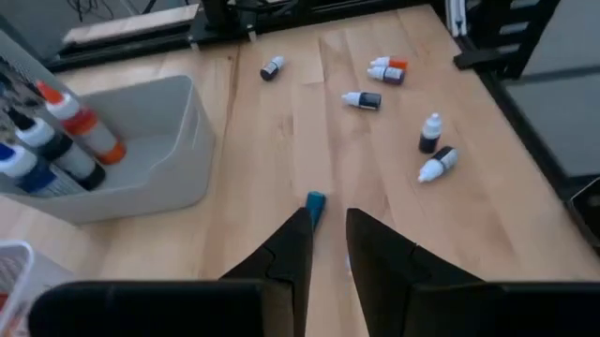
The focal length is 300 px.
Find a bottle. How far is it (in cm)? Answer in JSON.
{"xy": [78, 117], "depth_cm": 33.9}
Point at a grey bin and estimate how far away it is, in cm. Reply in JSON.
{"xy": [153, 112], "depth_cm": 38.6}
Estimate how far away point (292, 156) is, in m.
0.357
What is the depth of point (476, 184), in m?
0.296
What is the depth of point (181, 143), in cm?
28.8
